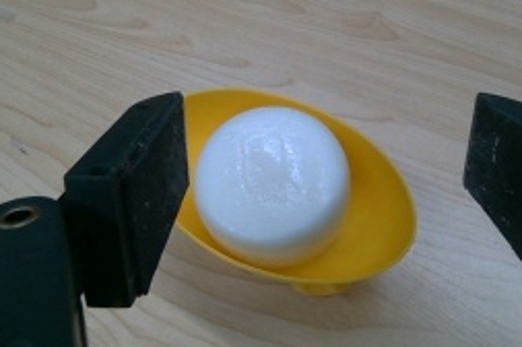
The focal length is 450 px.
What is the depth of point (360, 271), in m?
0.170
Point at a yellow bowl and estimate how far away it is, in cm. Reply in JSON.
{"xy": [372, 244], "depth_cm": 18.1}
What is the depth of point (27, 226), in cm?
6.3
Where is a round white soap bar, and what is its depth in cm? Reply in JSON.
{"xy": [271, 178], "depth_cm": 17.9}
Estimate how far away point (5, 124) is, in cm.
28.0
